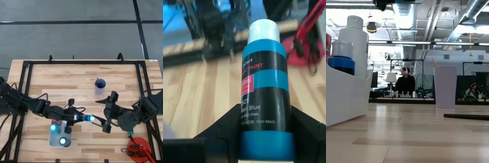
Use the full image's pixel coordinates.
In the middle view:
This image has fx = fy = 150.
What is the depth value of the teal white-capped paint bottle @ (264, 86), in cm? 8.4
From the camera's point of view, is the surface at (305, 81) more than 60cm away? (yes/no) No.
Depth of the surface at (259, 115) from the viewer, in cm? 7.7
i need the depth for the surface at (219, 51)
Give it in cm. 55.9
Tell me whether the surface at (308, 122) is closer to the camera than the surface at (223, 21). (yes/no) Yes.
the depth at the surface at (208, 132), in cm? 6.4
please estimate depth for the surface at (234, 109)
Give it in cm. 9.3
